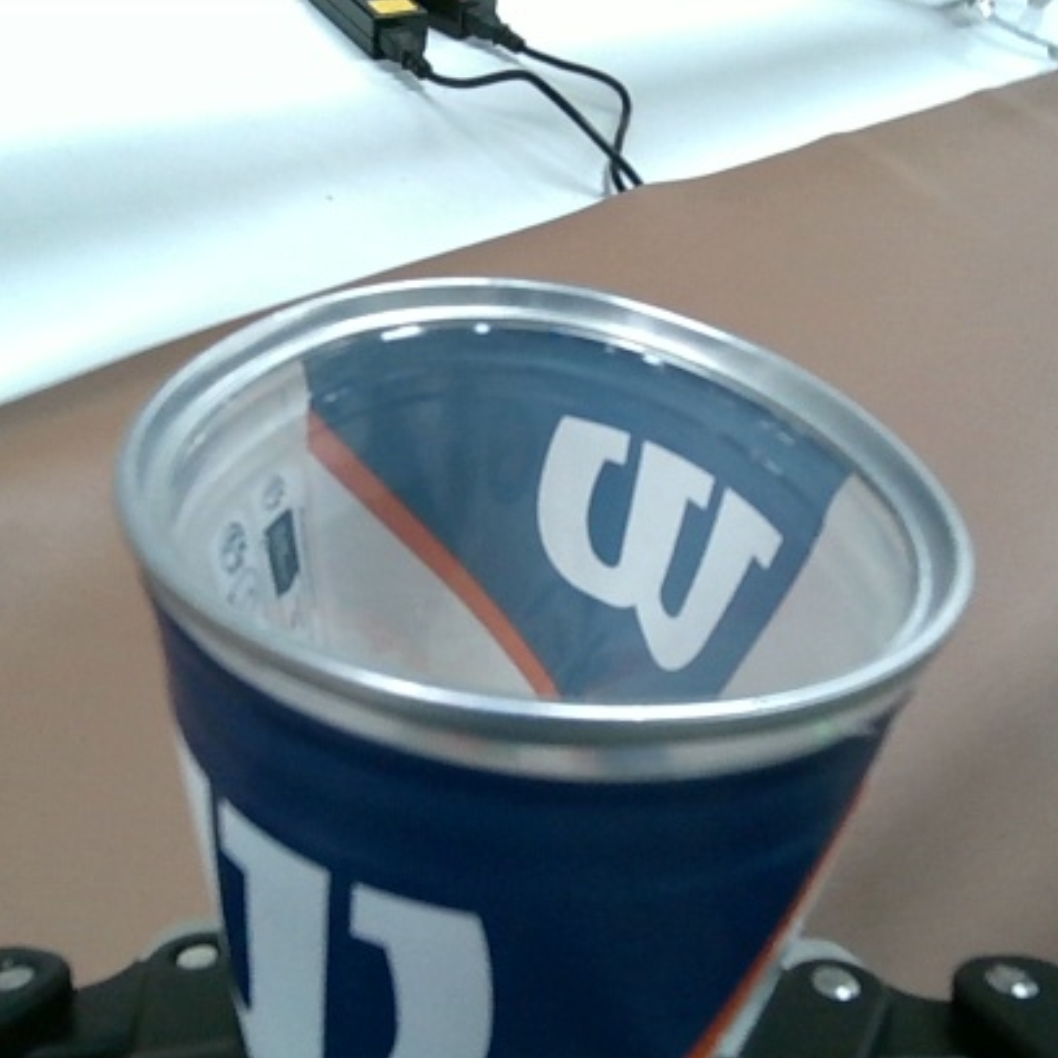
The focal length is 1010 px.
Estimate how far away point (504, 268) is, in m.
0.542
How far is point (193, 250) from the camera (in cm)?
52.1
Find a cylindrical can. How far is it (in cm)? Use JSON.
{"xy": [553, 602], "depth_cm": 15.0}
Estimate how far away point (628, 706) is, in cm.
7.7
